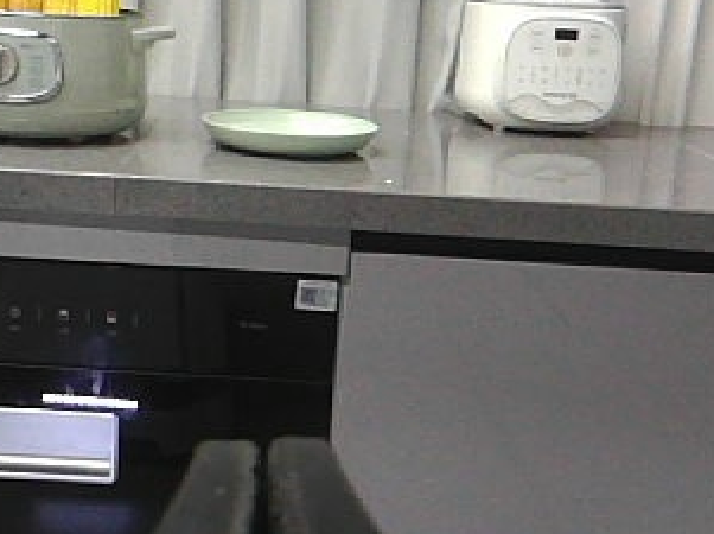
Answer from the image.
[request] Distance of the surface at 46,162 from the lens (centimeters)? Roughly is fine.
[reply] The depth is 113 centimeters.
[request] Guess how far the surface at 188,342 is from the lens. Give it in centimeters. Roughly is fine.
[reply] It's about 116 centimeters away.
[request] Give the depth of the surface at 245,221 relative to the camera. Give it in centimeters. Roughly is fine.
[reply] 111 centimeters from the camera.
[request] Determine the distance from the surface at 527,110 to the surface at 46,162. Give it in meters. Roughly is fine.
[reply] My estimate is 0.66 meters.
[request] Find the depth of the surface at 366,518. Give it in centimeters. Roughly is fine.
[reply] The camera is 10 centimeters from the surface at 366,518.
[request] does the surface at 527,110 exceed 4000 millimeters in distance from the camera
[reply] No.
